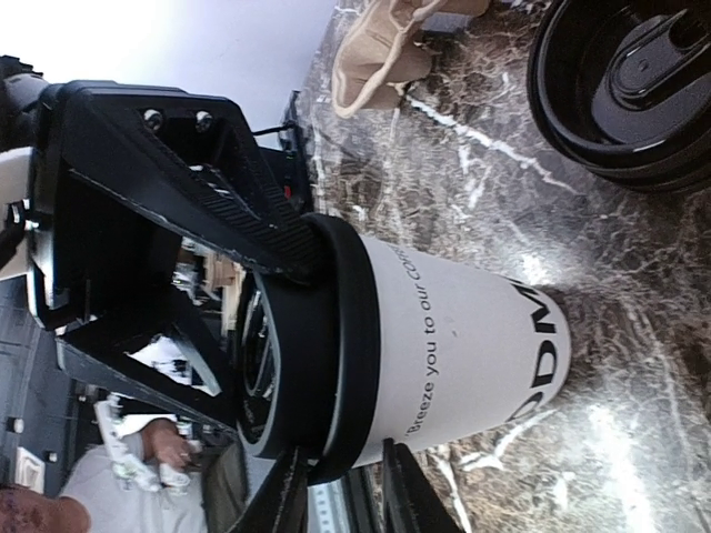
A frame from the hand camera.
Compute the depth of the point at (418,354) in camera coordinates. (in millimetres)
approx. 97 millimetres
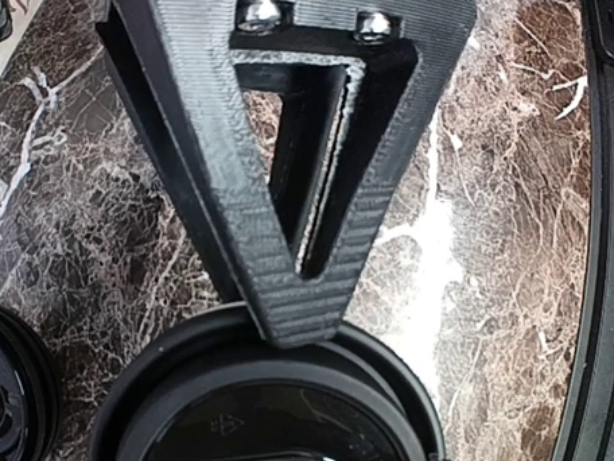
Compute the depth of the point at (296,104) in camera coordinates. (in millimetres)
approx. 117 millimetres
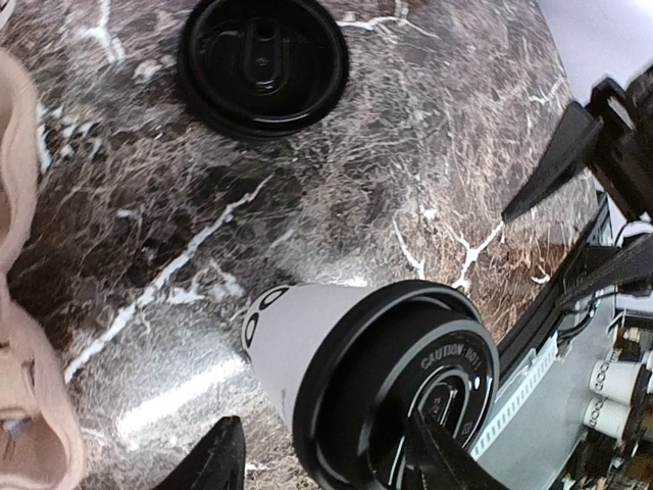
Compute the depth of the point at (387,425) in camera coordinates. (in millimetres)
approx. 91 millimetres
